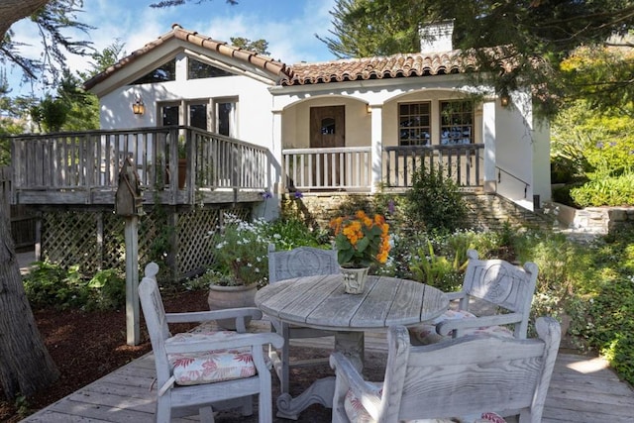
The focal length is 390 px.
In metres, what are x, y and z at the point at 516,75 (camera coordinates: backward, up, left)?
(-4.53, 1.56, -2.30)

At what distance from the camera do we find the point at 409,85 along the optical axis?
8.29 m

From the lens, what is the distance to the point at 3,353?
2.86 meters

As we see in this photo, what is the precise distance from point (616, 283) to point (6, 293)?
20.8 ft

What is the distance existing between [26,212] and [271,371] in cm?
1155

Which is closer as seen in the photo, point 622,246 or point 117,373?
point 117,373

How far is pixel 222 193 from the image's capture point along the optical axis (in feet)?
23.3

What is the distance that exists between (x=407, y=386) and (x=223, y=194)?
6352 mm

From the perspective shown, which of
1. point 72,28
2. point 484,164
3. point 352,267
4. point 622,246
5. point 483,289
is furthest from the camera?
point 484,164

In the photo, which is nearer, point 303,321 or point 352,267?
point 303,321

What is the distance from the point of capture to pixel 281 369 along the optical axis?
2635 mm

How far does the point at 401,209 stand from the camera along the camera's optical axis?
7785mm

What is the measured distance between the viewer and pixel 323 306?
6.74ft

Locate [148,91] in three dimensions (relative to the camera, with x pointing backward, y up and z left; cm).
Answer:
(-998, 304, 429)

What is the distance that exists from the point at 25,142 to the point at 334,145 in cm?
676

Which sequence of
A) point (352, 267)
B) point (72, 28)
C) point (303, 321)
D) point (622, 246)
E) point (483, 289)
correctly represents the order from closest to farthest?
point (303, 321)
point (352, 267)
point (483, 289)
point (72, 28)
point (622, 246)

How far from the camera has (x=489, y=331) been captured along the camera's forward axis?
253 cm

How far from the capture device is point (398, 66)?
8.81 m

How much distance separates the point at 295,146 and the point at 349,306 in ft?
29.0

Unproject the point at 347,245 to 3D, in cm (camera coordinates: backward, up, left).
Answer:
(-222, -19, -17)

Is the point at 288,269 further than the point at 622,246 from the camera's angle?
No

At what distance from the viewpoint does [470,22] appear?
411 cm

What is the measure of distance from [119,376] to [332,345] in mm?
1787
